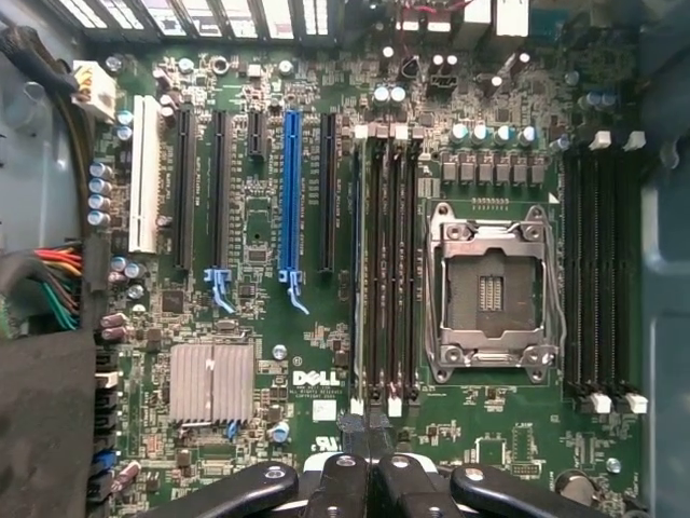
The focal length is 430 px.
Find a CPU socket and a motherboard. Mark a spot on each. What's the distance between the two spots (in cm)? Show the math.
CPU socket: at (492, 307), depth ≈ 24.8 cm
Motherboard: at (382, 227), depth ≈ 24.8 cm
Offset across the image ≈ 8.0 cm
Depth offset = 24.8 - 24.8 = 0.0 cm
Total distance = √(offset across the image² + depth offset²) = √(8.0² + 0.0²) = 8.0 cm
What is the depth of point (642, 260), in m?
0.253
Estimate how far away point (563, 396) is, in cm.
24.9
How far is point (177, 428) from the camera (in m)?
0.242
